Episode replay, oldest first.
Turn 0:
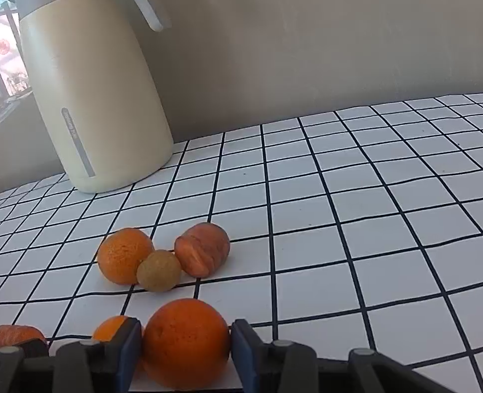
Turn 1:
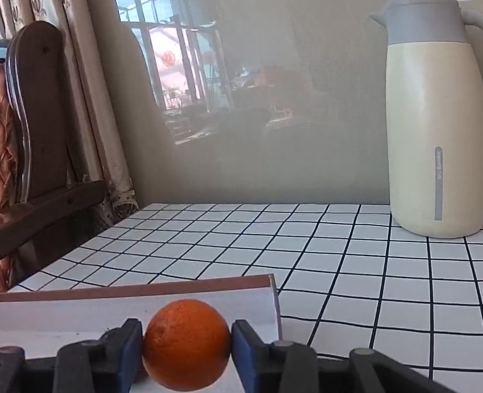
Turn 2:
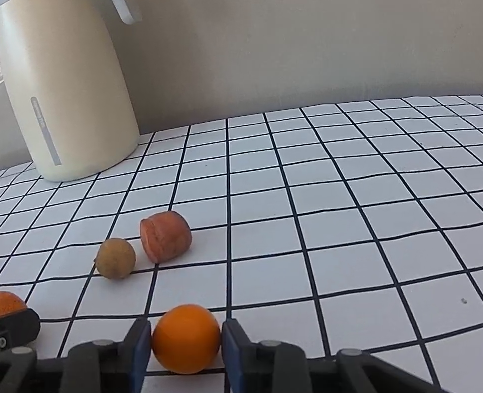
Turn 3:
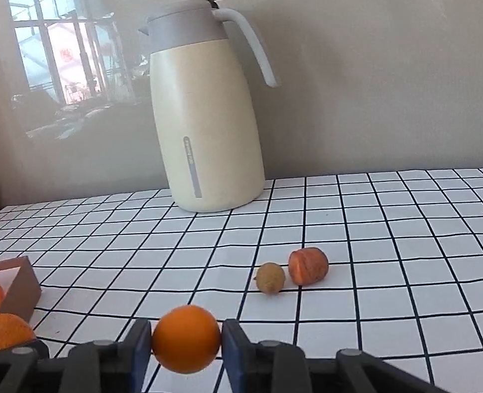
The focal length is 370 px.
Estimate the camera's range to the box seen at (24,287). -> 0.304 metres
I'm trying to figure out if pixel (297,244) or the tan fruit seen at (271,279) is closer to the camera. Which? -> the tan fruit seen at (271,279)
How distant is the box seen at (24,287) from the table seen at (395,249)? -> 0.359 metres
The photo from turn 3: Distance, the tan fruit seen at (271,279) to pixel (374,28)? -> 0.402 metres
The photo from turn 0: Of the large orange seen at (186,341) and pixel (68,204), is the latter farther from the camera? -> yes
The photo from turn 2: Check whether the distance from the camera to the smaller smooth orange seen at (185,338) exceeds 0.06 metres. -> yes
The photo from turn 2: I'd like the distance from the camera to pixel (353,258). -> 0.210 metres
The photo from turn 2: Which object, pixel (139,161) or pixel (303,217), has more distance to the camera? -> pixel (139,161)
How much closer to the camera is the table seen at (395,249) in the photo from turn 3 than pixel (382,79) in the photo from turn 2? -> 0.129 metres
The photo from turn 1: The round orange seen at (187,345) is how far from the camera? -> 0.118 metres
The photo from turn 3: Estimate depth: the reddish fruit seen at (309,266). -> 0.296 metres
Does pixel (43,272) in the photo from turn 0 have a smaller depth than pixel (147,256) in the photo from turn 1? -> yes
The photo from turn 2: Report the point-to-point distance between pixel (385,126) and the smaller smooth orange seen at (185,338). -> 0.331 metres
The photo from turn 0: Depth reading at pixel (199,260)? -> 0.216 metres
